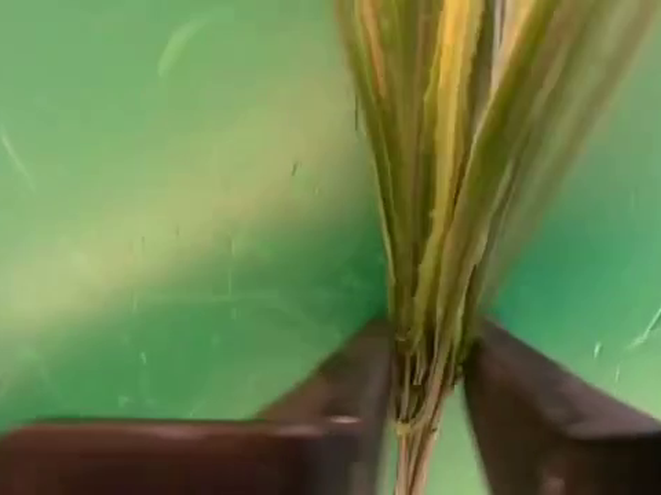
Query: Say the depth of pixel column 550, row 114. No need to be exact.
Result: About 3 in from the camera.
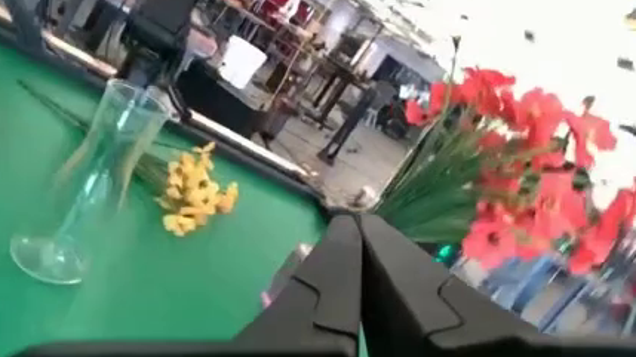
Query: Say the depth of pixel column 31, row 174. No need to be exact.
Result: About 17 in from the camera.
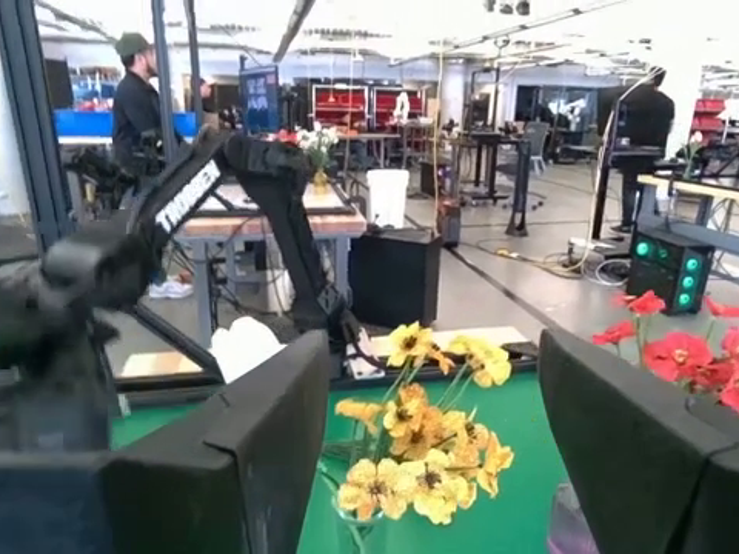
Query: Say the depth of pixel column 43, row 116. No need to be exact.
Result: About 25 in from the camera.
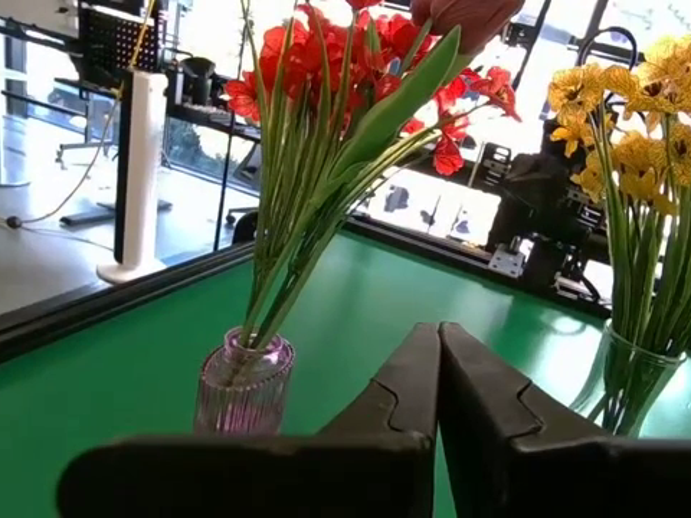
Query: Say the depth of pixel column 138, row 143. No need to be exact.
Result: About 83 in from the camera.
